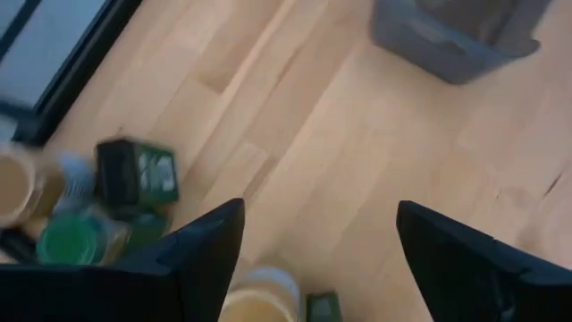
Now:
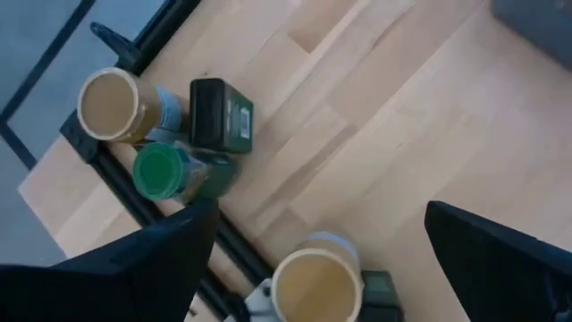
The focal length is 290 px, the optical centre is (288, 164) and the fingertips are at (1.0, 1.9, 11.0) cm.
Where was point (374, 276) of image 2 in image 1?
[319, 299]
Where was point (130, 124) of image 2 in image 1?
[28, 202]
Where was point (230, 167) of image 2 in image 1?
[158, 220]
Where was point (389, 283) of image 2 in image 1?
[334, 305]
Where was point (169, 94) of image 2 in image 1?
[76, 159]
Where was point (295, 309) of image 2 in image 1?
out of view
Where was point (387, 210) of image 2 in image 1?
[322, 228]
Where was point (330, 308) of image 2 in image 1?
out of view
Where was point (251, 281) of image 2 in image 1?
out of view
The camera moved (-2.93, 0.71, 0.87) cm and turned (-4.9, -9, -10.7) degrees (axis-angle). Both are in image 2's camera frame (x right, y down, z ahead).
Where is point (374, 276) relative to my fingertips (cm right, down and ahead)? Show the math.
Match in image 1: (319, 299)
Lens distortion: small
Corrected for the turn = (319, 299) rotated by (4.9, 9, 10.7) degrees = (341, 280)
Parallax in x = 341 - 374 = -33 px
Pixels from centre = 341 - 288 = 53 px
Depth = (focal length * move right - pixels from centre * move ahead) / parallax = (290 * (-2.93) - 53 * 0.87) / (-33) = (-849.7 - 46.11) / (-33) = -895.81 / (-33) = 27.1 cm
Right of the camera = (x - centre x) * depth / focal length = (374 - 288) * 27.1 / 290 = 8.0 cm
Down from the camera = (y - centre y) * depth / focal length = (276 - 164) * 27.1 / 290 = 10.5 cm
From the fingertips = (right, down, depth) - fingertips = (8.0, 10.5, 27.1) - (1.0, 1.9, 11.0) = (7.0, 8.6, 16.1) cm
Between the fingers? no
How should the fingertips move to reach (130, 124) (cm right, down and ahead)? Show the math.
Match in image 1: (28, 202)
Lens distortion: small
Corrected for the turn = (28, 202) rotated by (4.9, 9, 10.7) degrees = (101, 135)
Parallax in x = 101 - 130 = -29 px
Pixels from centre = 101 - 288 = -187 px
Depth = (focal length * move right - pixels from centre * move ahead) / parallax = (290 * (-2.93) - (-187) * 0.87) / (-29) = (-849.7 - (-162.69)) / (-29) = -687.01 / (-29) = 23.7 cm
Right of the camera = (x - centre x) * depth / focal length = (130 - 288) * 23.7 / 290 = -12.9 cm
Down from the camera = (y - centre y) * depth / focal length = (124 - 164) * 23.7 / 290 = -3.3 cm
From the fingertips = (right, down, depth) - fingertips = (-12.9, -3.3, 23.7) - (1.0, 1.9, 11.0) = (-13.9, -5.2, 12.7) cm
Between the fingers? no
